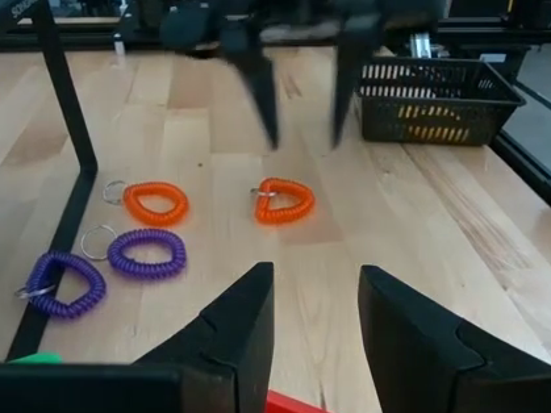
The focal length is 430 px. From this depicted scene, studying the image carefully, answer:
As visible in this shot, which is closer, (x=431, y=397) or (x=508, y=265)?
(x=431, y=397)

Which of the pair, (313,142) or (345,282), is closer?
(345,282)

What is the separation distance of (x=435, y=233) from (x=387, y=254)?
0.160 feet

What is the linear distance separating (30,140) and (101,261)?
200mm

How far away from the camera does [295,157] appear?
40.3 cm

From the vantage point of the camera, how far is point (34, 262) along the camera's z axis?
28.8cm

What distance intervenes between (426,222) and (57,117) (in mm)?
386

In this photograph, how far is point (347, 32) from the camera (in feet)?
0.886

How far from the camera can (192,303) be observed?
264 millimetres

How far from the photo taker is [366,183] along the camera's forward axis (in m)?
0.371

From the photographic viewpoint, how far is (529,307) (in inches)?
10.62

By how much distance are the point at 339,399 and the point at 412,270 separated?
111 millimetres

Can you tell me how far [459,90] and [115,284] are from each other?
41.9cm

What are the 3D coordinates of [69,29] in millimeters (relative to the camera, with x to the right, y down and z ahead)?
(-316, -271, 644)

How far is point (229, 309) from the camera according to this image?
0.077 meters

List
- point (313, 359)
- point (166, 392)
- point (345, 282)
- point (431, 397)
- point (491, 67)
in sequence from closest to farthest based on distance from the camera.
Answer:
point (166, 392)
point (431, 397)
point (313, 359)
point (345, 282)
point (491, 67)

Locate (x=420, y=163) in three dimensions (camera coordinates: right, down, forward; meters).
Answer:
(0.135, -0.040, 0.399)

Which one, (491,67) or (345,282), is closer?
(345,282)

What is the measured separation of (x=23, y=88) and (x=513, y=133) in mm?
565

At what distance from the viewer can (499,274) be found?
0.292m

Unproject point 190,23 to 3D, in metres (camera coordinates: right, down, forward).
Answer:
(-0.056, -0.120, 0.278)

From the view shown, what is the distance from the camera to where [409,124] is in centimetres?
41.2

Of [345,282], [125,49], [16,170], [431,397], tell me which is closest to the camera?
[431,397]
